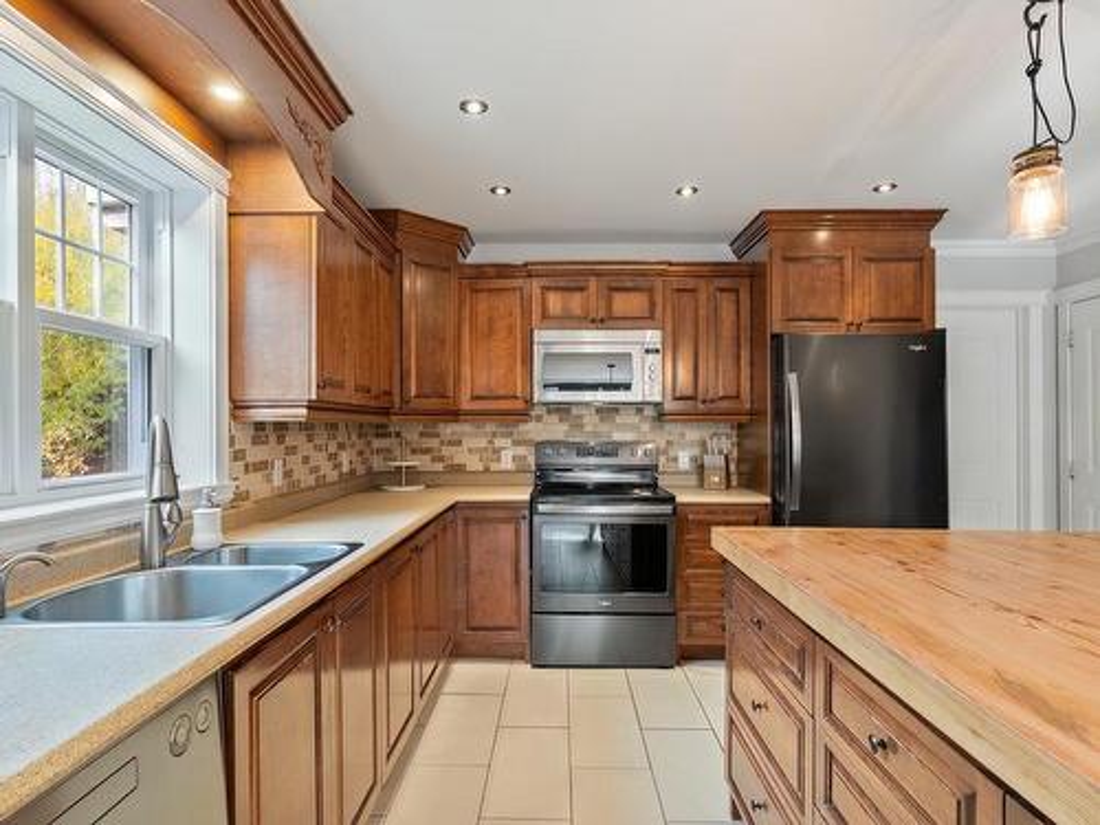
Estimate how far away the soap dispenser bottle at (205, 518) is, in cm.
192.5
